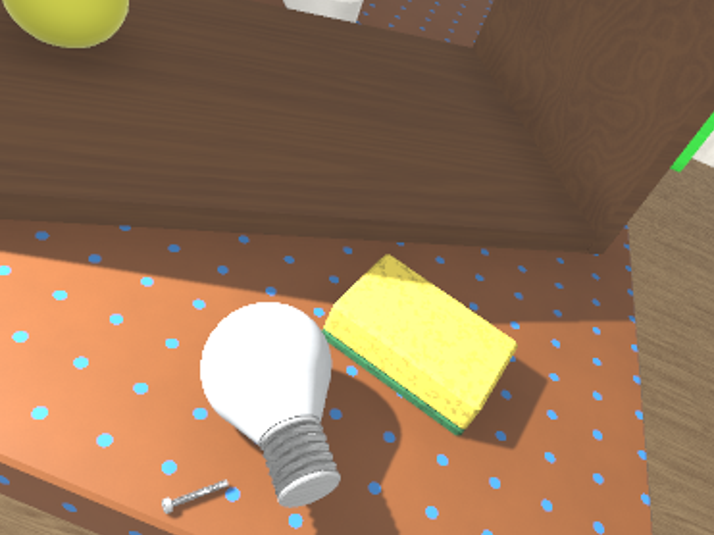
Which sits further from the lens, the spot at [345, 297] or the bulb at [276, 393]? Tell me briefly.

The spot at [345, 297] is further away.

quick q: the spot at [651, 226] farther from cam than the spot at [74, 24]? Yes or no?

Yes.

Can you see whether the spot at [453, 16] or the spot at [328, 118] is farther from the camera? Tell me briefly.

The spot at [453, 16] is further away.

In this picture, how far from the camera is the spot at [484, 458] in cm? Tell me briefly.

33.4 cm.

